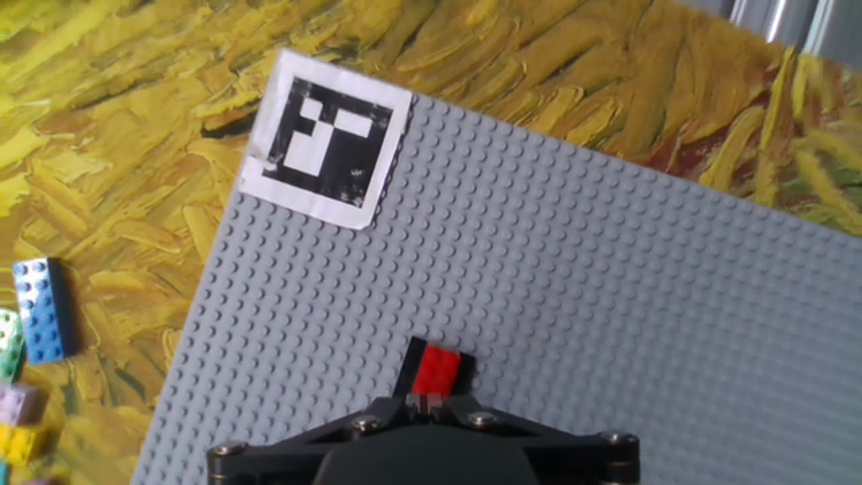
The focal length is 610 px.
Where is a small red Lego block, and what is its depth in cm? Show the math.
Position in the image: (441, 361)
Opposite edges: (418, 367), (454, 379)
Apparent size = sqrt((454 - 418)^2 + (379 - 367)^2) = 38 px
Real size ≈ 1.7 cm
Depth = focal length * real size / apparent size = 610 * 1.7 / 38 = 27.3 cm
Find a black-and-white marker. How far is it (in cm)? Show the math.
Position in the image: (330, 121)
Opposite edges: (300, 210), (348, 70)
Apparent size = sqrt((348 - 300)^2 + (210 - 70)^2) = 148 px
Real size ≈ 7.0 cm
Depth = focal length * real size / apparent size = 610 * 7.0 / 148 = 28.9 cm
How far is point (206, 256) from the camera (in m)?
0.29
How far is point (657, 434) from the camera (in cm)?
29.0
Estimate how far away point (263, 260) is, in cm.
28.8
